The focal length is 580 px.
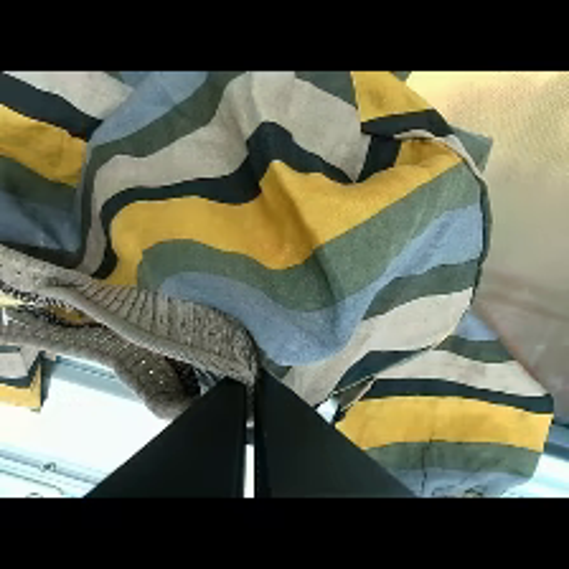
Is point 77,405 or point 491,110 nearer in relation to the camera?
point 491,110

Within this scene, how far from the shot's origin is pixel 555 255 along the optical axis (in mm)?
302

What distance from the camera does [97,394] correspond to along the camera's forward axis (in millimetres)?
410

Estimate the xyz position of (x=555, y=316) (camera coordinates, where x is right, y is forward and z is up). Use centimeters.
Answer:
(16.9, 32.0, -0.1)

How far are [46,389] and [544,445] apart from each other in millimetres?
334

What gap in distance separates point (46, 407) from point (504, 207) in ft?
1.073

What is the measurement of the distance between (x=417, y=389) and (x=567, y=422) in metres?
0.092

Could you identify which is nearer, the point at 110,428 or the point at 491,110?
the point at 491,110

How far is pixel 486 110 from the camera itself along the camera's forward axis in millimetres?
273

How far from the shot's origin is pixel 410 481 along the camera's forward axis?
1.223ft

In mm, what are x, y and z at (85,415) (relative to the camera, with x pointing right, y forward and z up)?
(-116, 420, -72)

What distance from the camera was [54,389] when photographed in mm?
414

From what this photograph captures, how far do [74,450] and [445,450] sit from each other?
265 millimetres

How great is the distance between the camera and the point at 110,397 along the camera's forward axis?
1.341 feet

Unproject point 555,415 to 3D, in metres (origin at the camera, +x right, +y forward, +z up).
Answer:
(0.187, 0.355, -0.061)

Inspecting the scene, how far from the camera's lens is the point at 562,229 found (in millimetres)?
296

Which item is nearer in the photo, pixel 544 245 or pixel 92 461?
pixel 544 245

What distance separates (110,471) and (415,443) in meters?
0.224

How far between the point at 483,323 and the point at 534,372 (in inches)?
1.78

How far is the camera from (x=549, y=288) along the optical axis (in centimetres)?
31.2

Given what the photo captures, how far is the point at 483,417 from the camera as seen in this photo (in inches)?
14.20
